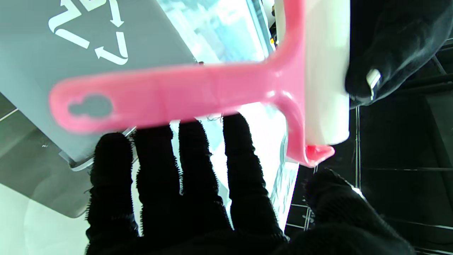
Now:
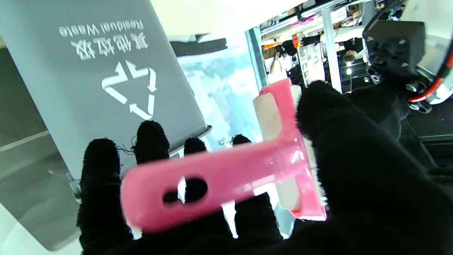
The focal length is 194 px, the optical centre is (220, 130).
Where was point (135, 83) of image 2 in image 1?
[93, 19]
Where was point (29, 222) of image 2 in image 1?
[42, 197]
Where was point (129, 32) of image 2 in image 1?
out of view
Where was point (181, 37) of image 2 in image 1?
out of view
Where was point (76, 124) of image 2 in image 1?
[35, 85]
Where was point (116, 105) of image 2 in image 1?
[78, 52]
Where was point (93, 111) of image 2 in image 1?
[50, 64]
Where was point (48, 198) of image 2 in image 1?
[52, 171]
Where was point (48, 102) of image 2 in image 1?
out of view
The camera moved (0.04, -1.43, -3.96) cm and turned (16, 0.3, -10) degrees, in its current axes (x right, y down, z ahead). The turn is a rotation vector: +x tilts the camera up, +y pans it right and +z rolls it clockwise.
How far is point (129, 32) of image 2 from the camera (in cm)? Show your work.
Same point in image 1: out of view, so can't triangulate
Depth by eye ≈ 26.9 cm
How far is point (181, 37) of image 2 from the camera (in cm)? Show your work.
Same point in image 1: out of view, so can't triangulate
Depth by eye ≈ 76.7 cm
